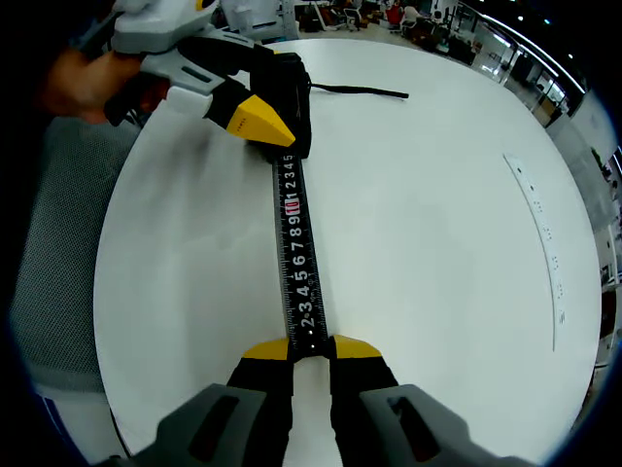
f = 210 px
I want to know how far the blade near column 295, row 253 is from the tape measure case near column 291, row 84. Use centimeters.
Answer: ~12.4 cm
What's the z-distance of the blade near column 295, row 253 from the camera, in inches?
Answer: The camera is 4.8 in from the blade near column 295, row 253.
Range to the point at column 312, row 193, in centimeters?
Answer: Roughly 16.3 cm.
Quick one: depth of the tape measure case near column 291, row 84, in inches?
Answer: 4.7 in.
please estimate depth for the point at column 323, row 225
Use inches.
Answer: The depth is 6.0 in.
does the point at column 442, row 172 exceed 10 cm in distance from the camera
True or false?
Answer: true
